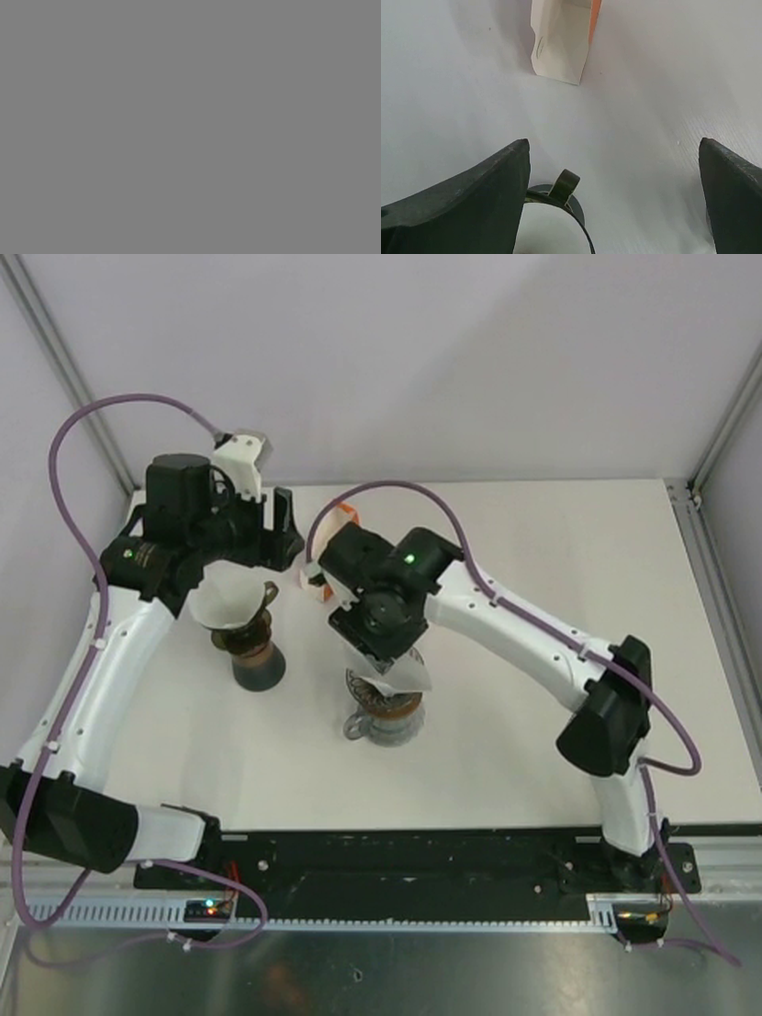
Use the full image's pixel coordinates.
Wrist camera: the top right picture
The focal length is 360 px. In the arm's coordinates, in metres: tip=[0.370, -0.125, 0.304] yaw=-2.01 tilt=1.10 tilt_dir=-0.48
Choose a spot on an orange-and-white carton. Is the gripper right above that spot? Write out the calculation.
Orange-and-white carton: pixel (565, 5)
Spot straight below the gripper: (596, 169)
Gap right in the image: about -0.043 m
Gap up in the image: about 0.207 m
Image right, in the arm's axes = (cos(yaw), sin(yaw)) = (cos(-2.01), sin(-2.01)) = (-0.425, -0.905)
Image up, in the arm's axes = (-sin(yaw), cos(yaw)) = (0.905, -0.425)
Move = gap right * image right + gap up * image up = -0.043 * (-0.425, -0.905) + 0.207 * (0.905, -0.425) = (0.206, -0.049) m
New position = tip + move = (0.370, -0.125) + (0.206, -0.049) = (0.576, -0.174) m
Length of the move = sqrt(0.206^2 + (-0.049)^2) = 0.212 m
Lined up (within 0.02 m)? 0.212 >= 0.02, so no
